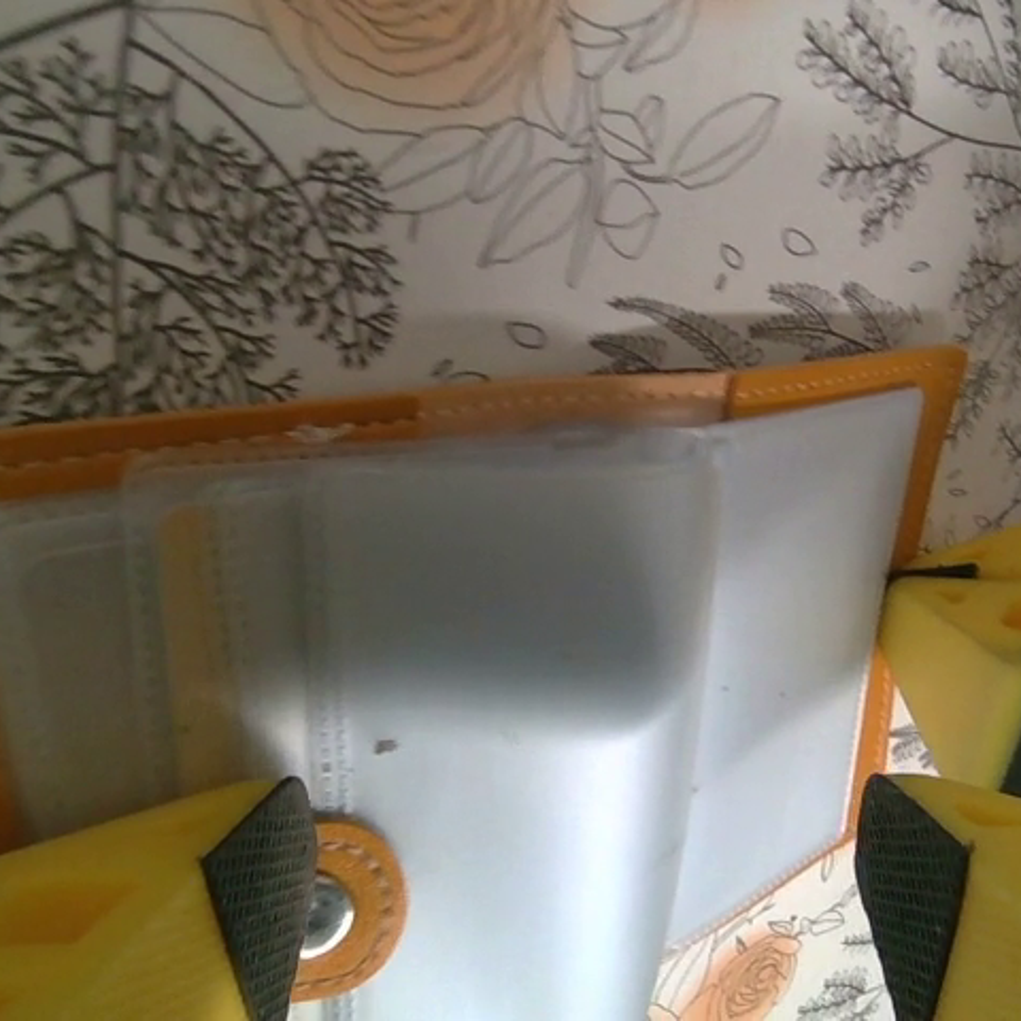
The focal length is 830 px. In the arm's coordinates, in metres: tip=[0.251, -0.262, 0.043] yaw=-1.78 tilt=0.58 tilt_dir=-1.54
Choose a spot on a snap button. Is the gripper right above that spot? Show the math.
Snap button: at (330, 915)
Going straight down, the gripper lands at: (542, 770)
Gap right in the picture: about -0.026 m
Gap up in the picture: about -0.013 m
Picture right, in the arm's axes = (cos(yaw), sin(yaw)) = (cos(-1.78), sin(-1.78)) = (-0.208, -0.978)
Picture up, in the arm's axes = (-sin(yaw), cos(yaw)) = (0.978, -0.208)
Move = gap right * picture right + gap up * picture up = -0.026 * (-0.208, -0.978) + (-0.013) * (0.978, -0.208) = (-0.007, 0.028) m
New position = tip + move = (0.251, -0.262) + (-0.007, 0.028) = (0.244, -0.234) m
Distance to move = sqrt((-0.007)^2 + 0.028^2) = 0.029 m
Lined up (within 0.02 m)? 0.029 >= 0.02, so no
